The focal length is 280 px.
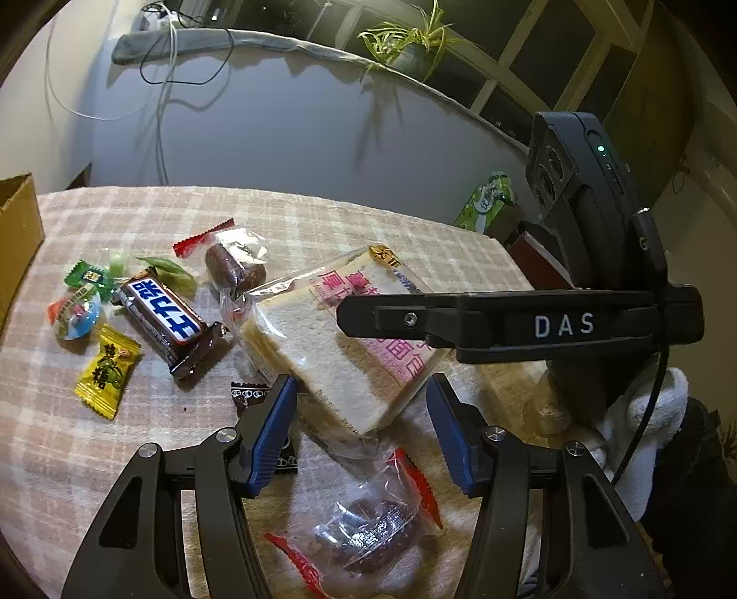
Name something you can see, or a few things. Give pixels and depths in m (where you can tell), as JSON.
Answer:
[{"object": "black bar marked DAS", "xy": [552, 322], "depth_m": 0.067}, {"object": "checked tablecloth", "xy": [323, 221], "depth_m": 0.281}, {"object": "potted plant", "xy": [410, 46]}]

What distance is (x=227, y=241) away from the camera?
0.169 m

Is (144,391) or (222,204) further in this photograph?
(222,204)

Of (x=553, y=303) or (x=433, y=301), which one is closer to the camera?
(x=553, y=303)

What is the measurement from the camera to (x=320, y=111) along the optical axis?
1.779ft

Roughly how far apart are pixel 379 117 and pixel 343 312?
0.661m

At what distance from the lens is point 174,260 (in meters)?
0.177

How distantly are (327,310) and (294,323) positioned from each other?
0.067ft

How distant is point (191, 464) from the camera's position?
61 millimetres

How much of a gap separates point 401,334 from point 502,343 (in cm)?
4.5

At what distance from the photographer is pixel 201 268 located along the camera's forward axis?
0.184 metres

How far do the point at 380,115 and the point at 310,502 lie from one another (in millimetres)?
740

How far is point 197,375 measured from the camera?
0.443 ft

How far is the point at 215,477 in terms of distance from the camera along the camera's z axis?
54 millimetres

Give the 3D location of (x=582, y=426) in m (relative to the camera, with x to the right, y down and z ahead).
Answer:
(0.108, 0.061, 0.098)

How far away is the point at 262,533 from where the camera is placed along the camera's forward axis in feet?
0.306

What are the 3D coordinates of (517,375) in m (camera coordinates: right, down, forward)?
(0.145, 0.067, 0.233)

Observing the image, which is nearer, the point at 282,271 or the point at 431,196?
the point at 282,271
